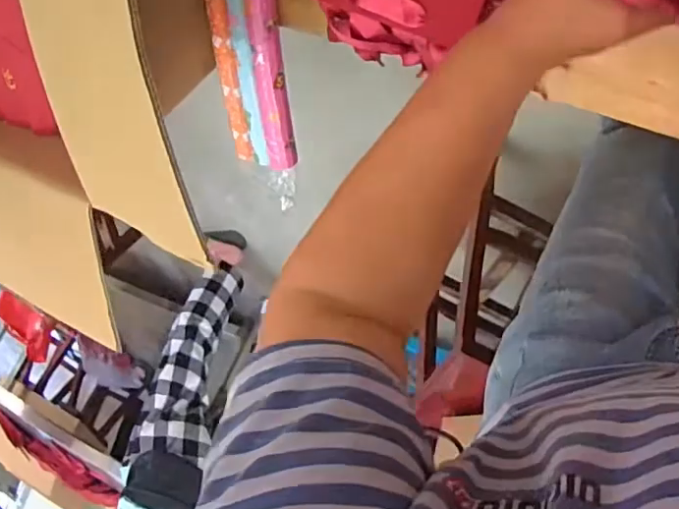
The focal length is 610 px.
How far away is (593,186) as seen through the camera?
60.5 centimetres

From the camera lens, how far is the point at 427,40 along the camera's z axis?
1.443ft

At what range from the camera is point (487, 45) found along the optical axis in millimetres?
320

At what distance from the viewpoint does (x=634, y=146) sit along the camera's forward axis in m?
0.614

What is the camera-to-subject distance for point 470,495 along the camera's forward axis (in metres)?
0.237
